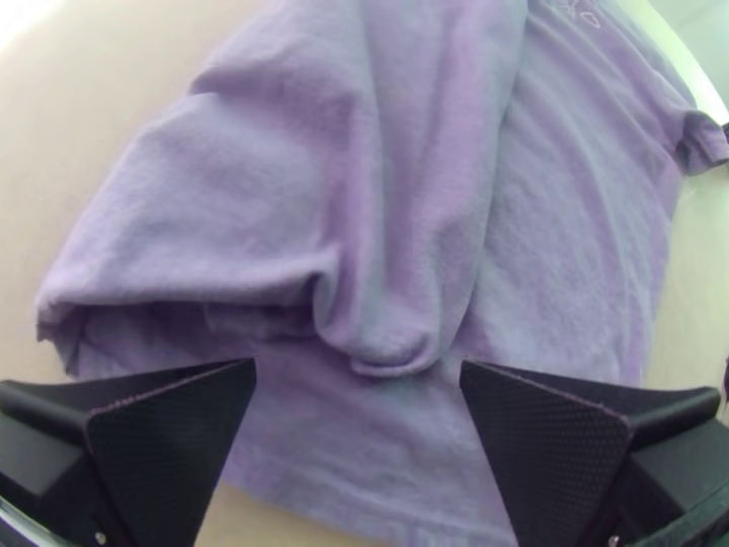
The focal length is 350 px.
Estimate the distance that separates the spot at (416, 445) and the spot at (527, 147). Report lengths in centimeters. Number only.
16.5
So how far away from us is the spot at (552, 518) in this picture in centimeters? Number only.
5.5
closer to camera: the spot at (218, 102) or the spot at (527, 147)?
spot at (218, 102)
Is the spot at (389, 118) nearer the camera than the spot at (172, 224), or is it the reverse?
spot at (172, 224)
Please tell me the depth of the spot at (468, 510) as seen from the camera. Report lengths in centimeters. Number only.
13.7
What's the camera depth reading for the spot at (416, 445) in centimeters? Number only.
13.7
